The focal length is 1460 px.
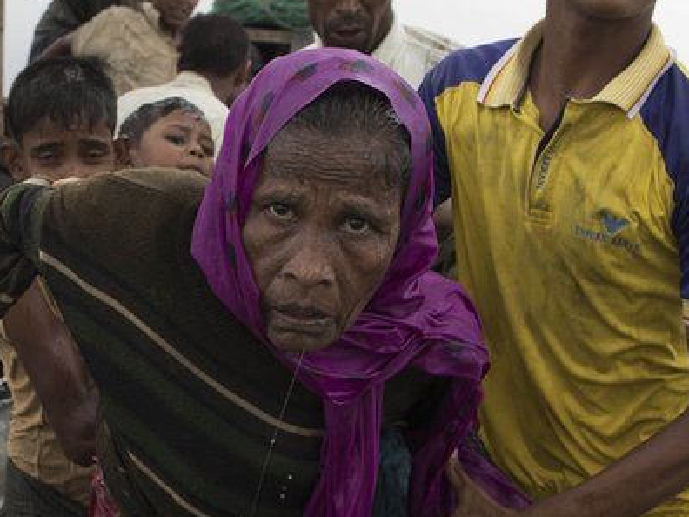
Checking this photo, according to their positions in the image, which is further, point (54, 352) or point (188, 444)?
point (54, 352)

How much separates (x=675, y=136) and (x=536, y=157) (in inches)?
9.9

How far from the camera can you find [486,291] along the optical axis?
260 centimetres

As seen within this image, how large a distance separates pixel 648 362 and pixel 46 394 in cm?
115

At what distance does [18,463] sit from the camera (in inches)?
132

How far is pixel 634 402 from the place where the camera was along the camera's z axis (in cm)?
254

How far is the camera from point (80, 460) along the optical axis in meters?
2.86

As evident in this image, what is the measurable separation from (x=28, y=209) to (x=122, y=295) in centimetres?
25

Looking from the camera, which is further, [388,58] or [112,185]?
[388,58]

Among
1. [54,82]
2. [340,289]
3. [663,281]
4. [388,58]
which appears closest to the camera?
[340,289]

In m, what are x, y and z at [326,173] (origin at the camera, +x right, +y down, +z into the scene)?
(-0.03, -0.12, 2.05)

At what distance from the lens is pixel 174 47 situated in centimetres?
709

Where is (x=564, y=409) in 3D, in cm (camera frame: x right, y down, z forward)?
(39, 27, 254)

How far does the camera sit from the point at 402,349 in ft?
7.02

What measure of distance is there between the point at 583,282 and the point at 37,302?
1105 mm

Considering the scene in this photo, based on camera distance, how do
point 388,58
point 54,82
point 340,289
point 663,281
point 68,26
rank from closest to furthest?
point 340,289, point 663,281, point 54,82, point 388,58, point 68,26

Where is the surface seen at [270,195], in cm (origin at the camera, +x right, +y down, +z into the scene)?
(-10, -9, 207)

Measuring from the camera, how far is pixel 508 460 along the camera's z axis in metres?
2.65

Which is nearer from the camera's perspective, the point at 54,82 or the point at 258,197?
the point at 258,197

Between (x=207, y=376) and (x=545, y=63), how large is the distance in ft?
2.94

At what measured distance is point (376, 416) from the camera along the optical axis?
219cm

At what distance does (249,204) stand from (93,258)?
0.97 ft

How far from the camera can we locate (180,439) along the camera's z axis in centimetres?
224
